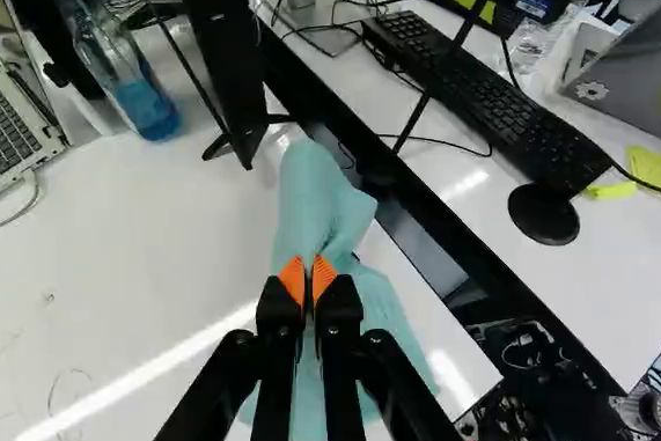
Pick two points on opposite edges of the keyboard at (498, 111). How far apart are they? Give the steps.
True size: about 42.8 cm
Edges: (377, 18), (590, 182)
Apparent size = sqrt((590 - 377)^2 + (182 - 18)^2) = 269 px
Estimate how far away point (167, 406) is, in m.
0.274
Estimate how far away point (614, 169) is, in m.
0.393
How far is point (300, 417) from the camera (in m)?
0.169
